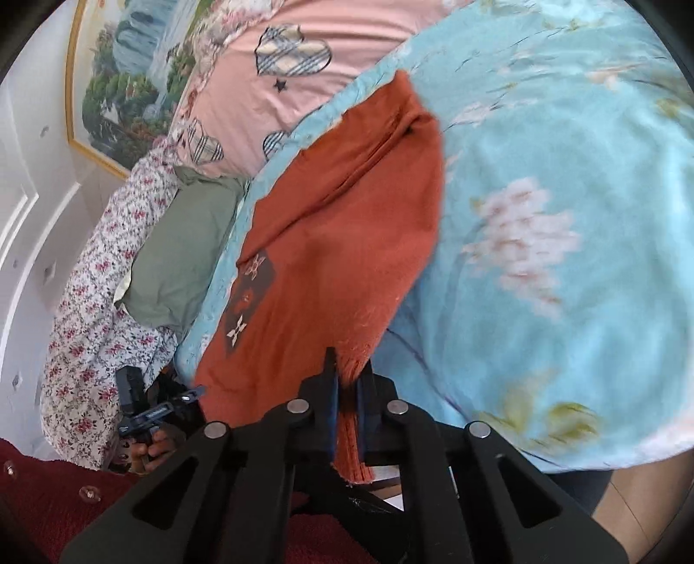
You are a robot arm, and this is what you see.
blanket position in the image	(564, 217)
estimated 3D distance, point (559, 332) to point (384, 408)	78 mm
